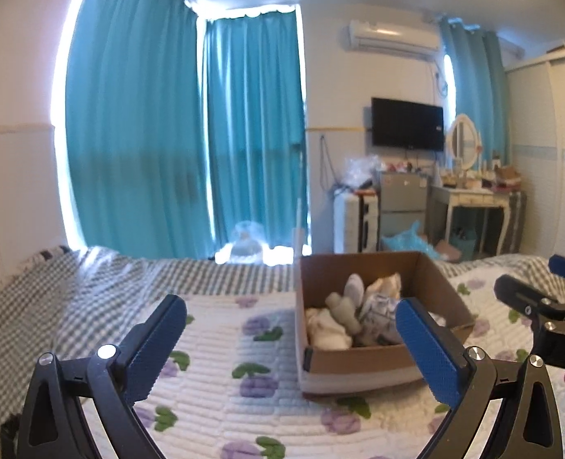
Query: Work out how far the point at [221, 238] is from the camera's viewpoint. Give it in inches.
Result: 93.6 in
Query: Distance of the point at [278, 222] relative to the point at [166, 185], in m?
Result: 1.104 m
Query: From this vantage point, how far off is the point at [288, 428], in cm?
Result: 22.6 cm
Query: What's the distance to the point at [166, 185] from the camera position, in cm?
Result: 154.5 cm
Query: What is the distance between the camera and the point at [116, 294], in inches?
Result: 17.5 in
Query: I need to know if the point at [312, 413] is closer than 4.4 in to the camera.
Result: Nope
